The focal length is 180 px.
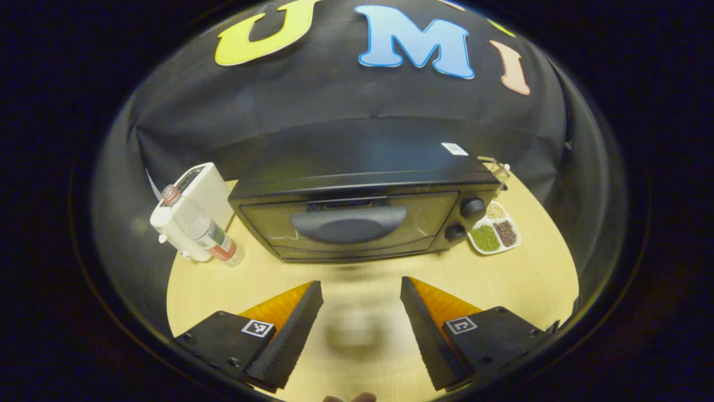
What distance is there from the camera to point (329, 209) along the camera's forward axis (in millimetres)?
165

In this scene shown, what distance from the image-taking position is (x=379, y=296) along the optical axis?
0.241 meters

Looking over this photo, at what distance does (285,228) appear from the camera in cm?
19.3

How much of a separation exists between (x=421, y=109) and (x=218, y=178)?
0.600 m

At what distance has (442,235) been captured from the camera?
0.228 meters

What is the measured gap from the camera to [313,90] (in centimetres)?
37.6

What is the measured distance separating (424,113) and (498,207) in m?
0.365

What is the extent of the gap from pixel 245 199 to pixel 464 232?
0.264 m

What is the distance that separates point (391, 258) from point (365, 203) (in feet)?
0.568

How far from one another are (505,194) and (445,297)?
18.42 inches

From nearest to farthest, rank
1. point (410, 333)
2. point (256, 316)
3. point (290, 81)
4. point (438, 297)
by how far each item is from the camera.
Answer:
point (256, 316)
point (438, 297)
point (410, 333)
point (290, 81)

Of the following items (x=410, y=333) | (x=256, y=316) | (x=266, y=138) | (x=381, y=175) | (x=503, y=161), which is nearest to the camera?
(x=256, y=316)

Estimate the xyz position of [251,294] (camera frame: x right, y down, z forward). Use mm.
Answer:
(-189, 182, 239)

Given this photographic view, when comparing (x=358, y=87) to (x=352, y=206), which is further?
(x=358, y=87)

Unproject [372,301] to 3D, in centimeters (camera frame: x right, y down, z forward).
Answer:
(2.3, 16.8, 23.6)

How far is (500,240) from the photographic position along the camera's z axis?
27.8cm

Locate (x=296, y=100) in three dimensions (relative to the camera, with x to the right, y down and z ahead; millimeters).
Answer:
(-168, -325, 390)

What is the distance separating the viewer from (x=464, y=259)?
0.894 ft

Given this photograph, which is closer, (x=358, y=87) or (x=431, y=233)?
(x=431, y=233)

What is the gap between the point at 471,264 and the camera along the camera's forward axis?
0.861 ft

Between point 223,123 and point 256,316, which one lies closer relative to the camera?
point 256,316

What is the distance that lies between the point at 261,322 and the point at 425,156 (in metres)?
0.225

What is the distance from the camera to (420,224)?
0.201m
